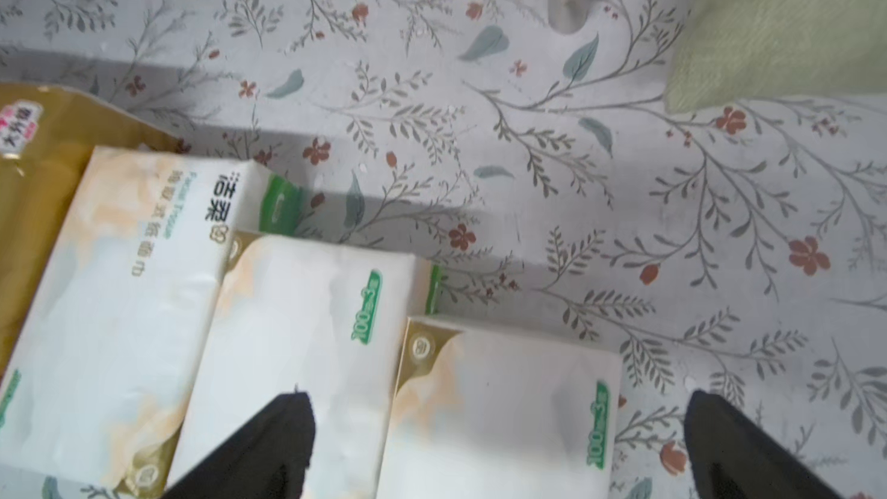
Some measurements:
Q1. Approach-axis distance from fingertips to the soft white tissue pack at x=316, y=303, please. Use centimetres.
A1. 6.9 cm

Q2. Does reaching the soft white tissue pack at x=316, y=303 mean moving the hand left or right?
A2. left

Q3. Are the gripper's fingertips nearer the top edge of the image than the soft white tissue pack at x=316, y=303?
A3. no

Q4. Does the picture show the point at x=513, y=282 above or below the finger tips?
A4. above

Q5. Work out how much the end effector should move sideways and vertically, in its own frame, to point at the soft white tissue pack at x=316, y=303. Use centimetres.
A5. 7.7 cm left, then 2.8 cm down

